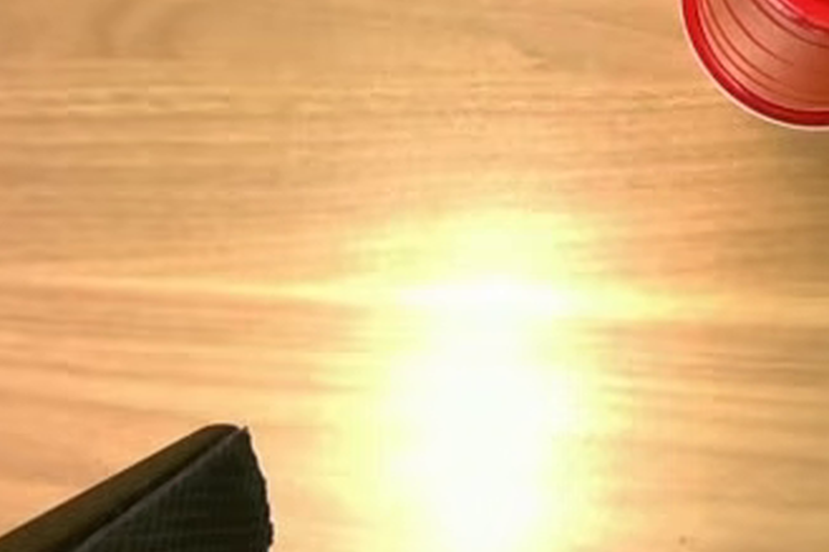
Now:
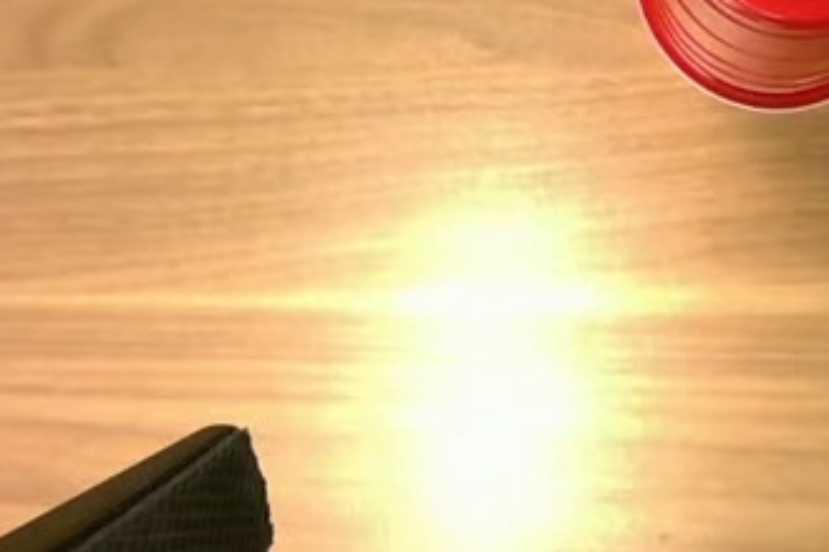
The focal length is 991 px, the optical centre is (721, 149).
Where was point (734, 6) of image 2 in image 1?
[790, 16]
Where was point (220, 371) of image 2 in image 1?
[258, 359]
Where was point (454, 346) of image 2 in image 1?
[488, 344]
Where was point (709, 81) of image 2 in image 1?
[747, 97]
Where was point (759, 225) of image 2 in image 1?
[790, 238]
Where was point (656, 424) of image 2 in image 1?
[680, 429]
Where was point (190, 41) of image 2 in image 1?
[249, 37]
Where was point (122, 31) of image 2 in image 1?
[184, 25]
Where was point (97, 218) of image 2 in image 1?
[148, 204]
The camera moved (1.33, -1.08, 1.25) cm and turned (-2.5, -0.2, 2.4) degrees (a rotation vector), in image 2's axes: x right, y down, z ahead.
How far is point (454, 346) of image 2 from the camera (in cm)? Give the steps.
In image 1: (488, 344)
Lens distortion: small
With the camera's turn undone = (488, 344) rotated by (2.5, 0.2, -2.4) degrees = (501, 309)
Parallax in x = 501 - 454 = 47 px
Pixels from centre = 501 - 721 = -220 px
Depth = (focal length * move right - pixels from centre * move ahead) / parallax = (991 * 1.33 - (-220) * 1.25) / 47 = (1318.03 - (-275)) / 47 = 1593.03 / 47 = 33.9 cm
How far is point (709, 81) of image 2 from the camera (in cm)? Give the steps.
In image 1: (747, 97)
Lens distortion: small
With the camera's turn undone = (747, 97) rotated by (2.5, 0.2, -2.4) degrees = (747, 52)
Parallax in x = 747 - 709 = 38 px
Pixels from centre = 747 - 721 = 26 px
Depth = (focal length * move right - pixels from centre * move ahead) / parallax = (991 * 1.33 - 26 * 1.25) / 38 = (1318.03 - 32.5) / 38 = 1285.53 / 38 = 33.8 cm
